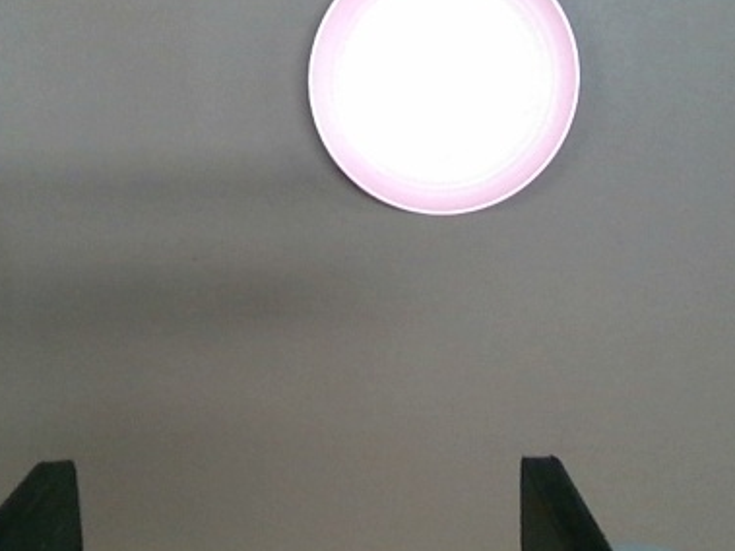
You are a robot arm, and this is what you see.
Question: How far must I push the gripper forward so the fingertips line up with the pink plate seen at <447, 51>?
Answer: 0.416 metres

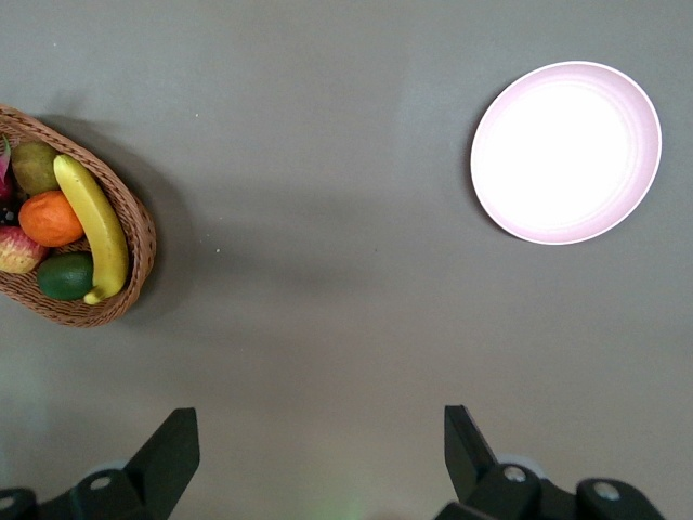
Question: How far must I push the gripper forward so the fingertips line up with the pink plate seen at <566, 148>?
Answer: 0.329 metres

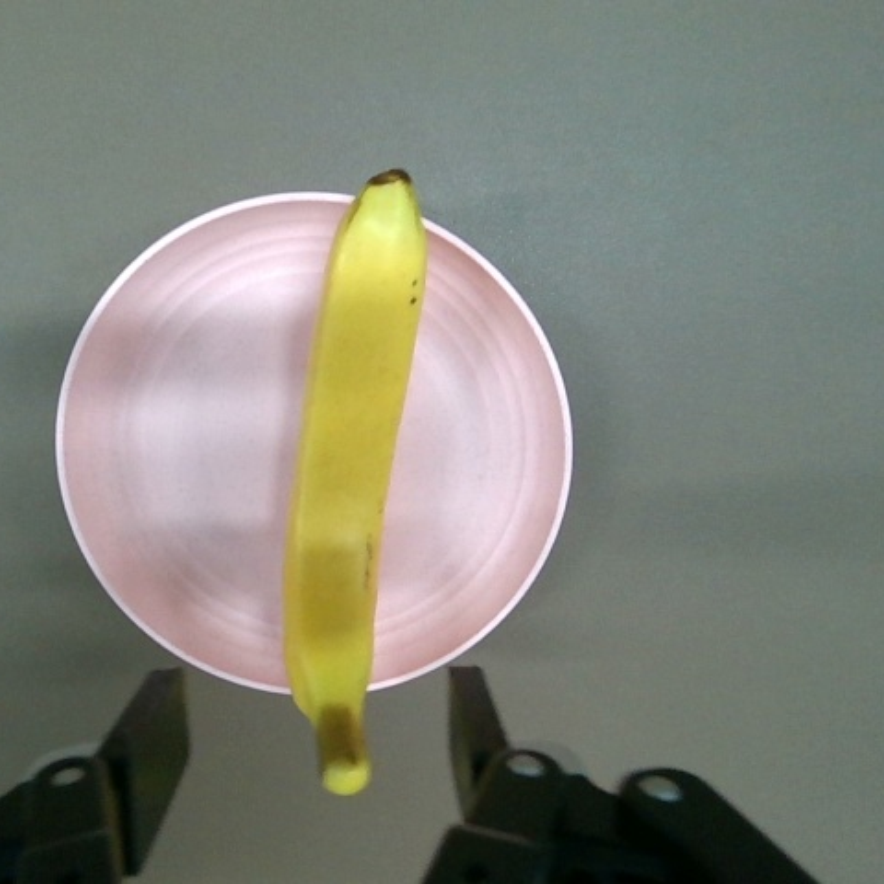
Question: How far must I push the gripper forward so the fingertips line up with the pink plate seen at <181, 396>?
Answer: 0.136 metres

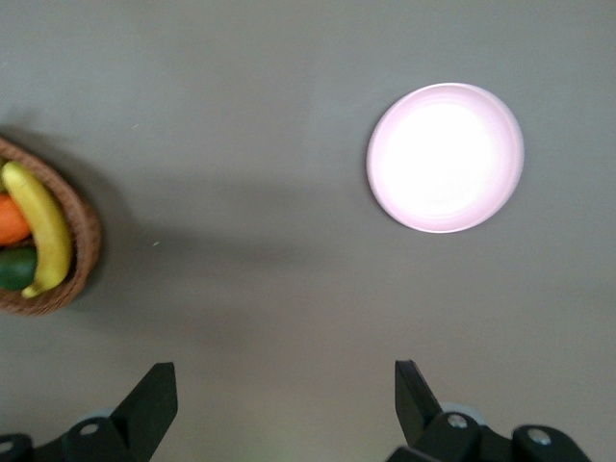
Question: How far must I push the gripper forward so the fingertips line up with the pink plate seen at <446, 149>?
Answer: 0.363 metres

